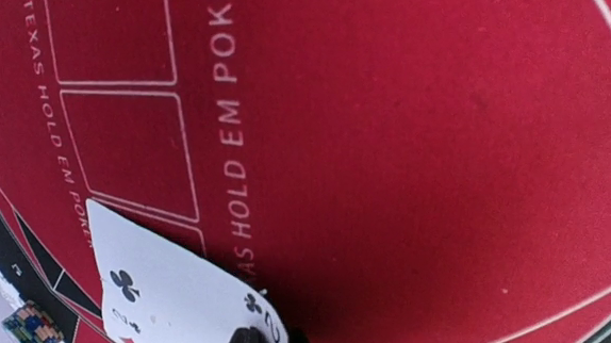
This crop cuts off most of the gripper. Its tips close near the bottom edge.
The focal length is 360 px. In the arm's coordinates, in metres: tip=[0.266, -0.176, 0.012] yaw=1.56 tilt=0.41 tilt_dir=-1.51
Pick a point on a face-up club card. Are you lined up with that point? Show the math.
Face-up club card: at (175, 308)
Spot straight below the gripper: (268, 341)
Gap right in the image ≈ -0.038 m
Gap up in the image ≈ -0.010 m (measured in the arm's xy plane; from this camera angle, the point appears above the landing spot)
Image right, in the arm's axes = (cos(yaw), sin(yaw)) = (cos(1.56), sin(1.56)) = (0.011, 1.000)
Image up, in the arm's axes = (-sin(yaw), cos(yaw)) = (-1.000, 0.011)
Move = gap right * image right + gap up * image up = -0.038 * (0.011, 1.000) + (-0.010) * (-1.000, 0.011) = (0.010, -0.038) m
Target = tip + move = (0.266, -0.176) + (0.010, -0.038) = (0.276, -0.214) m
Length of the move = sqrt(0.010^2 + (-0.038)^2) = 0.039 m
Lined up (within 0.02 m)? 0.039 >= 0.02, so no
